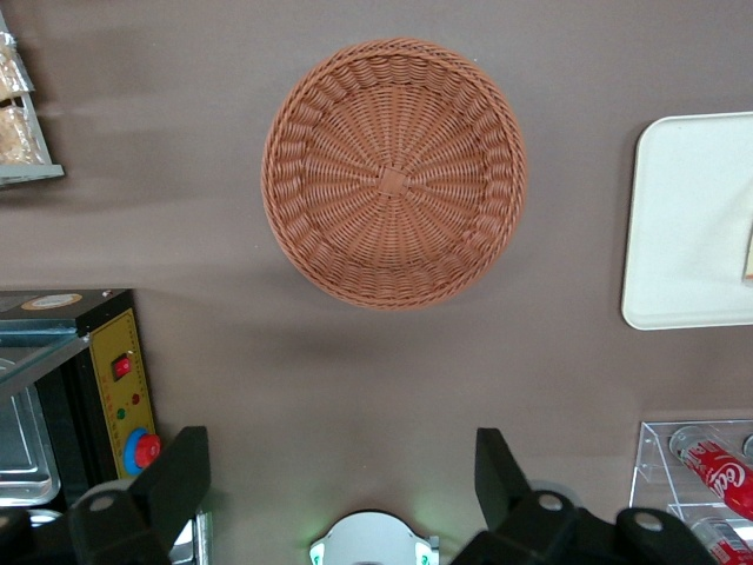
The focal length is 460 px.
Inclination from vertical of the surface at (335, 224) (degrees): 88
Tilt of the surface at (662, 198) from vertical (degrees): 89
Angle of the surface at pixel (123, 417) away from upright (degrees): 1
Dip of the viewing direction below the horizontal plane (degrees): 75
